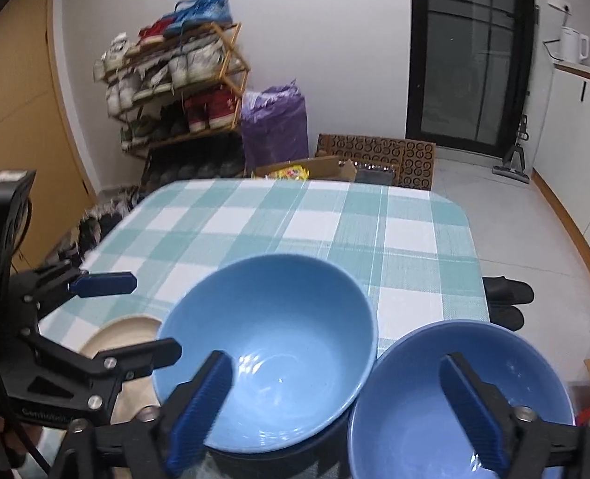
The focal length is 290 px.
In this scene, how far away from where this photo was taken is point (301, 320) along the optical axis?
253 millimetres

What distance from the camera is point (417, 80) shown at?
1.416 meters

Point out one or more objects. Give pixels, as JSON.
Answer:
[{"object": "small bowl", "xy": [459, 432]}]

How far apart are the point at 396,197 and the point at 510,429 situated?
46.8cm

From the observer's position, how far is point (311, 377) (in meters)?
0.224

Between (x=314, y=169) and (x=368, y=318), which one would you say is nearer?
(x=368, y=318)

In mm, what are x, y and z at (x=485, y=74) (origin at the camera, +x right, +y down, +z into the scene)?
(1076, -1066, 1231)

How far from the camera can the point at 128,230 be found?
1.734 ft

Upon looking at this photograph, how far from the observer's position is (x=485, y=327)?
168mm

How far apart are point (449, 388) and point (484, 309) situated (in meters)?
0.249

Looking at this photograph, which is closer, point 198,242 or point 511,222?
point 198,242

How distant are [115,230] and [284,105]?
0.652 meters

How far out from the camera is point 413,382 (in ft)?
0.598

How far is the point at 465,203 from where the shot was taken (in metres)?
1.232

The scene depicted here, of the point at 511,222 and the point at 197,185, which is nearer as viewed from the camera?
the point at 197,185

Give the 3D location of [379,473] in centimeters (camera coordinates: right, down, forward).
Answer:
(5.2, 15.7, 13.8)

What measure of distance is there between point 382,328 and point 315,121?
1.069m

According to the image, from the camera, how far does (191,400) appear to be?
79mm
